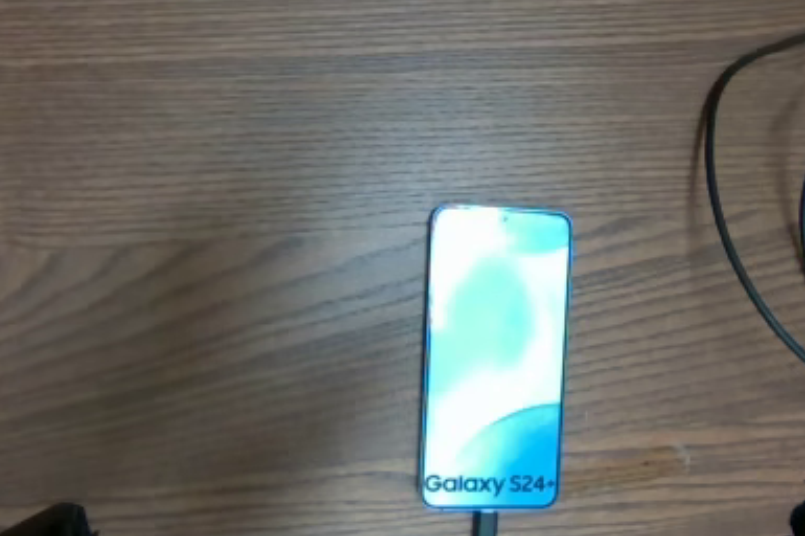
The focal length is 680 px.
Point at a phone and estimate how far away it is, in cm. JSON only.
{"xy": [498, 254], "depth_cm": 35.3}
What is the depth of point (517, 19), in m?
0.360
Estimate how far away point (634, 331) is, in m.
0.376
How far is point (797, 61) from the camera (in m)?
0.386
